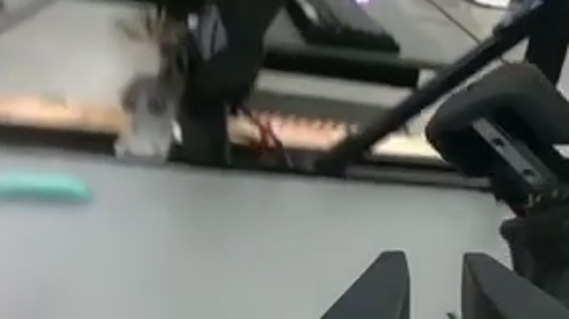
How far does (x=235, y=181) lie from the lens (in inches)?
26.61

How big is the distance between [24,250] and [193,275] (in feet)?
0.445

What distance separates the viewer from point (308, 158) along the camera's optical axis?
2.351 ft

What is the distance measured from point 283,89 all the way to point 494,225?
437 millimetres

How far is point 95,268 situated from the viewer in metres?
0.519

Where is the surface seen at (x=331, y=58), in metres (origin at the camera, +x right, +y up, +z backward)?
(0.081, 0.166, -1.029)

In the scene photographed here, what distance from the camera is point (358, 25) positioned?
3.469 feet

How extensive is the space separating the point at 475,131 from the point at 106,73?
3.383 metres

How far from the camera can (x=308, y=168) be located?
0.701m

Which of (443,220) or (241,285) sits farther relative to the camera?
(443,220)

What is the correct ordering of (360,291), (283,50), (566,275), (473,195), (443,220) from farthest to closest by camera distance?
(283,50) > (473,195) > (443,220) > (566,275) > (360,291)

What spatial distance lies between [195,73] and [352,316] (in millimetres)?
577

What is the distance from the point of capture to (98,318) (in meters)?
0.465

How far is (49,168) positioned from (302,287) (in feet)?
0.981

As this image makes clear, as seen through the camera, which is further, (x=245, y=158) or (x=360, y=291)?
(x=245, y=158)

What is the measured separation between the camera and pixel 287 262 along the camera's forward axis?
1.807 feet

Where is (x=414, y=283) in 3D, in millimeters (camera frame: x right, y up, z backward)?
(115, -110, -538)

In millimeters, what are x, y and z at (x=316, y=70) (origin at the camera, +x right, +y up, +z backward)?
(56, 148, -1039)

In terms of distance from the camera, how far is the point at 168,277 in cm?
51.6

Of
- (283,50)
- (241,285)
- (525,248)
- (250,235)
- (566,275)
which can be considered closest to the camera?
(566,275)

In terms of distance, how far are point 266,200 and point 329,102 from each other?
0.356 metres

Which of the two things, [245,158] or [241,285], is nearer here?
[241,285]

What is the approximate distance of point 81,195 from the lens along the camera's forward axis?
2.015 ft
